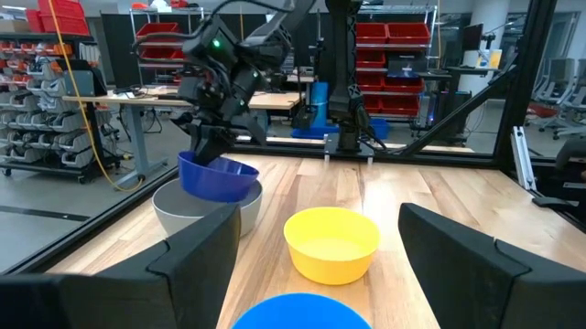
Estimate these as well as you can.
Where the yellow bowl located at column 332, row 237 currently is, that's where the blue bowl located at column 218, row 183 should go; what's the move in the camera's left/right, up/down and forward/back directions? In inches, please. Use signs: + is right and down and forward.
(6.1, 3.0, 1.0)

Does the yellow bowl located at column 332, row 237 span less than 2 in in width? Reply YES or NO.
NO

